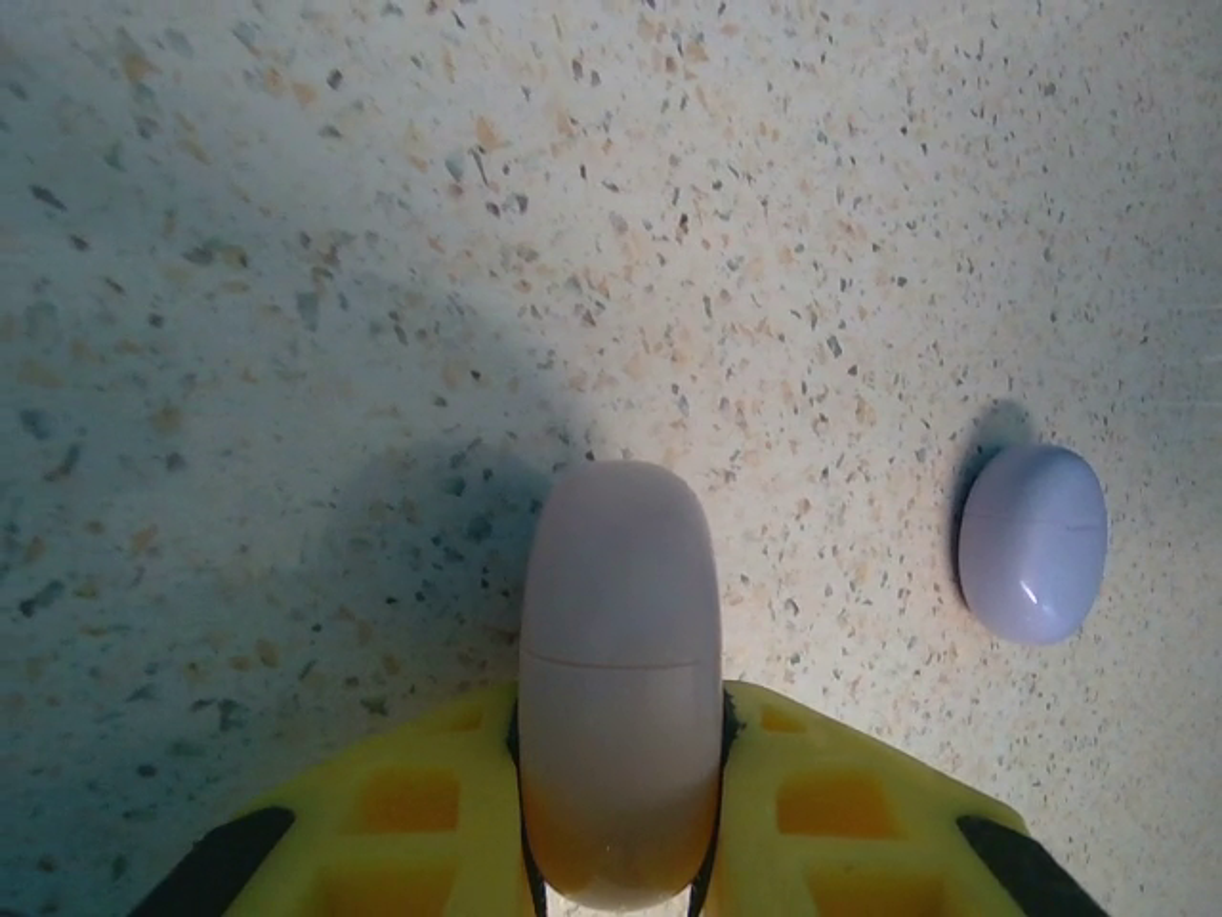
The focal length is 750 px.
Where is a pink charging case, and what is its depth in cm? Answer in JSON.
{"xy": [621, 669], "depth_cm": 7.1}
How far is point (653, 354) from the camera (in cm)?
11.9
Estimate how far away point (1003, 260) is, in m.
0.189
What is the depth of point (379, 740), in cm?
7.7
